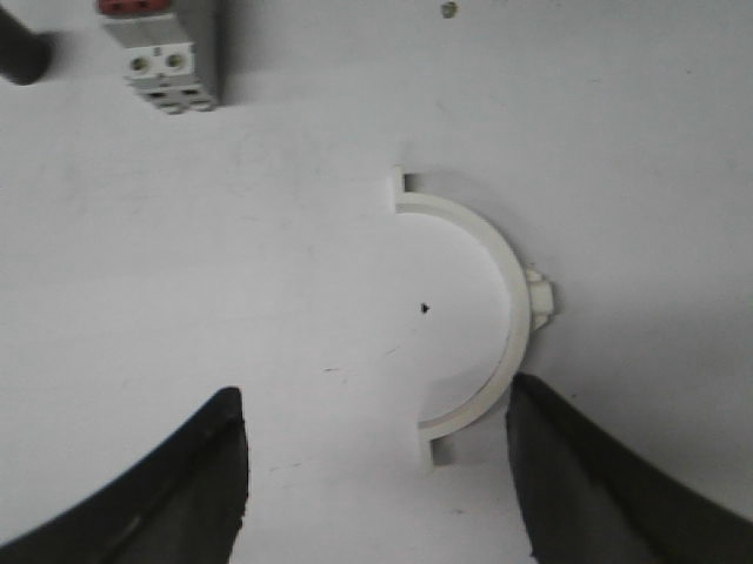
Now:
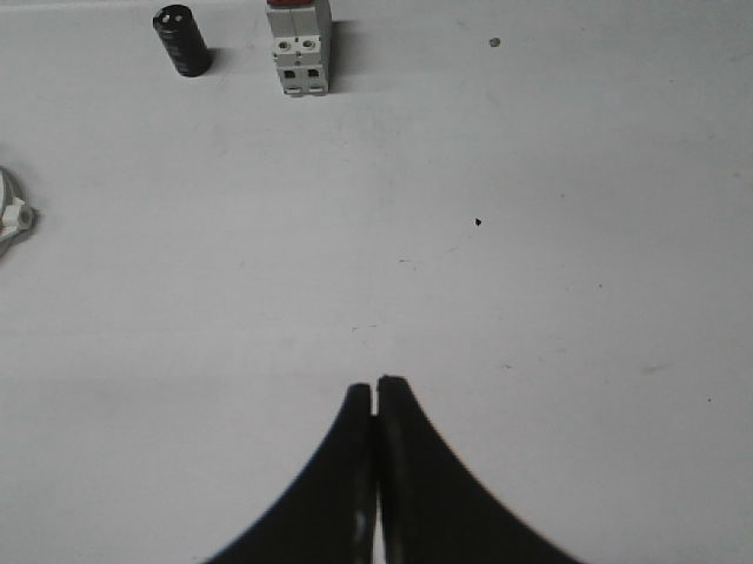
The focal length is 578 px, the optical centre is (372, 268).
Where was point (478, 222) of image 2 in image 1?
[425, 309]
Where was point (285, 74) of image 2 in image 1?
[151, 95]
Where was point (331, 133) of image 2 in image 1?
[227, 173]
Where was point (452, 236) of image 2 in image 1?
[392, 332]
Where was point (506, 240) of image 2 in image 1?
[460, 336]
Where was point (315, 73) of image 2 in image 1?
[194, 92]
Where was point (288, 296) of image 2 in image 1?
hidden
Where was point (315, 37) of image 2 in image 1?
[186, 46]
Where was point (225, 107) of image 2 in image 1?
[78, 133]
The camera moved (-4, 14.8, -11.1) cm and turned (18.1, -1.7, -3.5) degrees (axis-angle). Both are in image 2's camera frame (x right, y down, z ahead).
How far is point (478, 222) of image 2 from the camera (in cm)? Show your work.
In image 1: (425, 309)
Lens distortion: small
Corrected for the turn = (425, 309) rotated by (-18.1, 1.7, 3.5) degrees = (439, 508)
Parallax in y = 508 - 222 = 286 px
Pixels from centre = 508 - 268 = 240 px
Depth = (focal length * move down - pixels from centre * move ahead) / parallax = (578 * 14.8 - 240 * (-11.1)) / 286 = (8554.4 - (-2664)) / 286 = 11218.4 / 286 = 39.2 cm
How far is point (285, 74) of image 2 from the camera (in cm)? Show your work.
In image 1: (151, 95)
Lens distortion: small
Corrected for the turn = (151, 95) rotated by (-18.1, 1.7, 3.5) degrees = (185, 271)
Parallax in y = 271 - 74 = 197 px
Pixels from centre = 271 - 268 = 3 px
Depth = (focal length * move down - pixels from centre * move ahead) / parallax = (578 * 14.8 - 3 * (-11.1)) / 197 = (8554.4 - (-33.3)) / 197 = 8587.7 / 197 = 43.6 cm
